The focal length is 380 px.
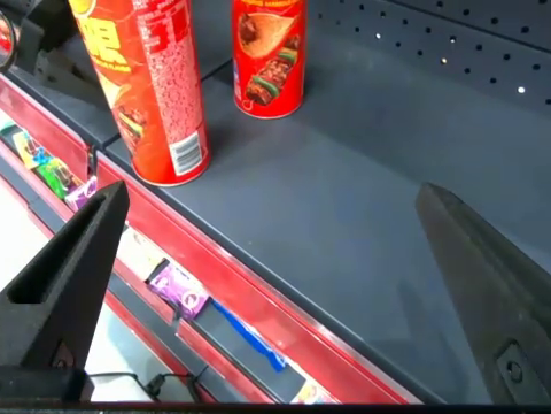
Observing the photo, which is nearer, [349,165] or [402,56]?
[349,165]

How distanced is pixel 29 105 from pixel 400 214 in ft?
1.22

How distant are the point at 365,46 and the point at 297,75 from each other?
14.0cm

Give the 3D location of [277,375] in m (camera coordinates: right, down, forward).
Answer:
(0.001, 0.264, 0.593)

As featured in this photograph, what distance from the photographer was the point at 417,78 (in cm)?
39.3

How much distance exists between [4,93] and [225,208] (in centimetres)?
31.0

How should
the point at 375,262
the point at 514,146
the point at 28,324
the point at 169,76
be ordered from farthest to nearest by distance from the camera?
the point at 514,146 > the point at 375,262 > the point at 169,76 > the point at 28,324

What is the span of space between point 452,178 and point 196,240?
0.21 meters

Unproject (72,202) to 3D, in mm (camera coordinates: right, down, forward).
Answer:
(-433, -8, 770)

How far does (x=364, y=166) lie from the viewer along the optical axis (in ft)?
1.04

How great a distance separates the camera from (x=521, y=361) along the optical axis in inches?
3.30

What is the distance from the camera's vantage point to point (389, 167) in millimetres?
318

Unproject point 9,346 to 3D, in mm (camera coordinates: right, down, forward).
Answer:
(-50, 26, 66)

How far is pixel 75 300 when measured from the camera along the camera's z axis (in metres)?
0.08

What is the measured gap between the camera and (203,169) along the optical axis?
301 millimetres

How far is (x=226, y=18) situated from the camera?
45.7 cm

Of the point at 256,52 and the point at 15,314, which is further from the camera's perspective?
the point at 256,52

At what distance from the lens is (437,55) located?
389mm

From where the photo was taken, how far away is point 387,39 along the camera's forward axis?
0.41 meters

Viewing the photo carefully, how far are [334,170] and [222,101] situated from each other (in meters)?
0.13

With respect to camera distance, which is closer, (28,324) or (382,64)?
(28,324)

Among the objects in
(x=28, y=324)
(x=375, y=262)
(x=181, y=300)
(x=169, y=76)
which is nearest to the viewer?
(x=28, y=324)

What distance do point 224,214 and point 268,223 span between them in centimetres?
3.3
